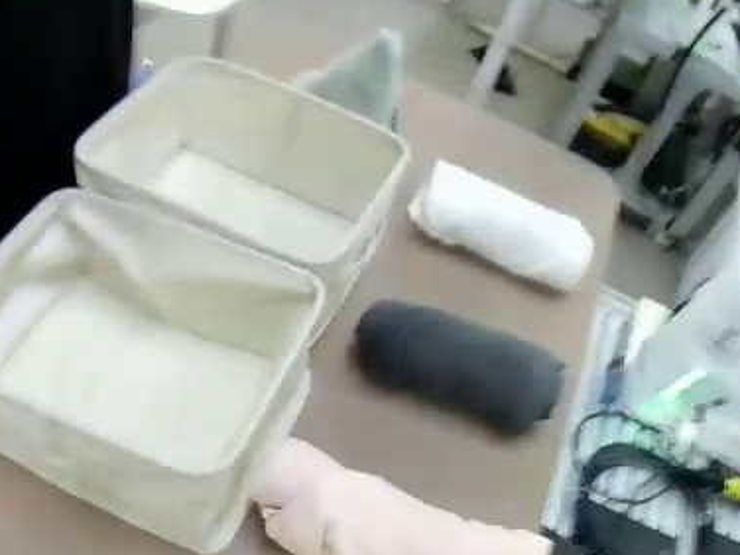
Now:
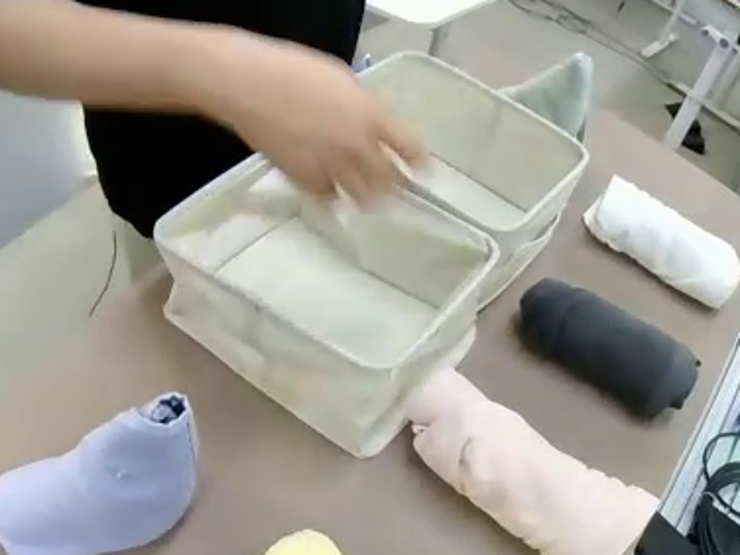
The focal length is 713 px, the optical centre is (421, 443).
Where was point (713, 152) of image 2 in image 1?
[524, 92]
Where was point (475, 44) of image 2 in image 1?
[266, 14]
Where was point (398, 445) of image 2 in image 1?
[247, 530]
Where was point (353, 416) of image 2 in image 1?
[191, 517]
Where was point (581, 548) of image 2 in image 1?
out of view
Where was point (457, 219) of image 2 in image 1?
[269, 257]
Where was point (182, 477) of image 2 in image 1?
out of view
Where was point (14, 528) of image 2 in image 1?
out of view
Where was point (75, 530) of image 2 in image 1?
out of view
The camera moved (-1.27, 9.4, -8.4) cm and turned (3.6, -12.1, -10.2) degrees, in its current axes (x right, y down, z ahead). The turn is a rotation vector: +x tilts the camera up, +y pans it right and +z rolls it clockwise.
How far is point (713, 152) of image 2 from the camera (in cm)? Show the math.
Same point in image 1: (524, 92)
Lens distortion: too large to triangulate
Depth ≈ 278.5 cm
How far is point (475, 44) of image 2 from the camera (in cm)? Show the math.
Same point in image 1: (266, 14)
Lens distortion: too large to triangulate
Depth ≈ 286.7 cm
